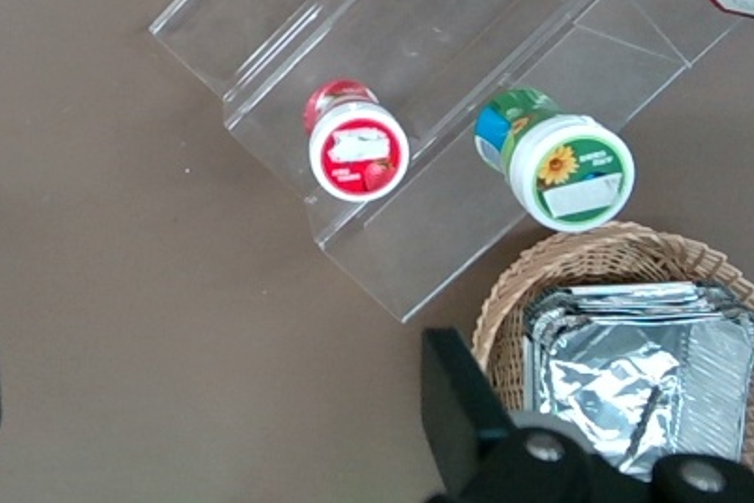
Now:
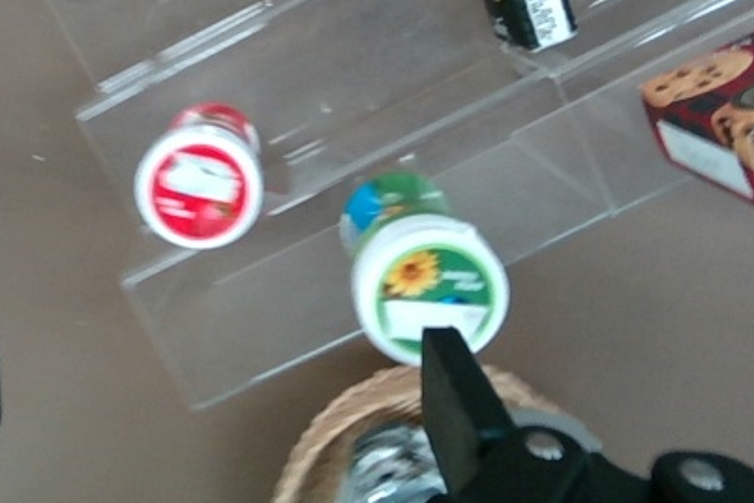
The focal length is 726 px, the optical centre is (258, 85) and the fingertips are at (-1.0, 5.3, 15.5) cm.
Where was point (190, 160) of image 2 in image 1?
[346, 134]
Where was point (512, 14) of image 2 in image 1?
out of view
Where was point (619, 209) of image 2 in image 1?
[692, 61]
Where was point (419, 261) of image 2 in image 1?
[559, 155]
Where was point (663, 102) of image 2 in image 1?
out of view
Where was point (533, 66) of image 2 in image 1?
out of view
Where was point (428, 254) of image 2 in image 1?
[565, 147]
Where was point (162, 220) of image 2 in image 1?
[339, 187]
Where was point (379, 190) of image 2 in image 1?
[500, 110]
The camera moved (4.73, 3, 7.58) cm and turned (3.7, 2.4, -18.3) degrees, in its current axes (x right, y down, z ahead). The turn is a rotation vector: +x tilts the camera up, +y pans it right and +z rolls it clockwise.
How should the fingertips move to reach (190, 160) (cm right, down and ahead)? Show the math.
In image 1: (346, 134)
Lens distortion: small
Without the rotation = (346, 134) rotated by (-3.7, -2.4, 18.3) degrees = (289, 201)
Disparity in x = 289 − 190 = 99 px
Pixels from centre = 289 − 258 = 31 px
Depth = (focal length × move right − pixels from centre × move ahead) ÷ disparity = (726 × 4.73 − 31 × 7.58) ÷ 99 = (3433.98 − 234.98) ÷ 99 = 3199 ÷ 99 = 32.3 cm
Right of the camera = (x − centre x) × depth ÷ focal length = (190 − 258) × 32.3 ÷ 726 = -3.0 cm
Down from the camera = (y − centre y) × depth ÷ focal length = (160 − 85) × 32.3 ÷ 726 = 3.3 cm
Offset = (right, down, depth) − fingertips = (-3.0, 3.3, 32.3) − (-1.0, 5.3, 15.5) = (-2.0, -2.0, 16.8) cm
If I closed now, would that point be between the fingertips? no
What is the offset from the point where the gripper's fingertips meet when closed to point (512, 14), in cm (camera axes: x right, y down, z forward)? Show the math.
In image 1: out of view, so can't triangulate
Depth ≈ 34.4 cm
Right of the camera = (x − centre x) × depth ÷ focal length = (512 − 258) × 34.4 ÷ 726 = 12.0 cm
Down from the camera = (y − centre y) × depth ÷ focal length = (14 − 85) × 34.4 ÷ 726 = -3.4 cm
Offset = (right, down, depth) − fingertips = (12.0, -3.4, 34.4) − (-1.0, 5.3, 15.5) = (13.0, -8.7, 18.9) cm
If I closed now, would that point be between the fingertips? no
